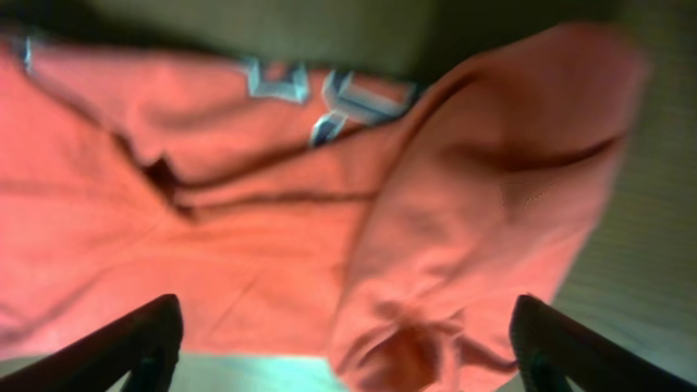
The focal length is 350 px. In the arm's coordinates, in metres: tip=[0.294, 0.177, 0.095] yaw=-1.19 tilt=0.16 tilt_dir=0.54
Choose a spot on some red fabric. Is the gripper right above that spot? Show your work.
Red fabric: at (352, 250)
Spot straight below the gripper: (350, 219)
Gap right in the picture ≈ 0.001 m
Gap up in the picture ≈ -0.019 m
Picture right, in the arm's axes = (cos(yaw), sin(yaw)) = (cos(-1.19), sin(-1.19)) = (0.372, -0.928)
Picture up, in the arm's axes = (-sin(yaw), cos(yaw)) = (0.928, 0.372)
Move = gap right × picture right + gap up × picture up = 0.001 × (0.372, -0.928) + (-0.019) × (0.928, 0.372) = (-0.017, -0.008) m
New position = tip + move = (0.294, 0.177) + (-0.017, -0.008) = (0.277, 0.169) m
Distance to move = √((-0.017)² + (-0.008)²) = 0.019 m
Lined up (within 0.02 m)? 0.019 < 0.02, so yes
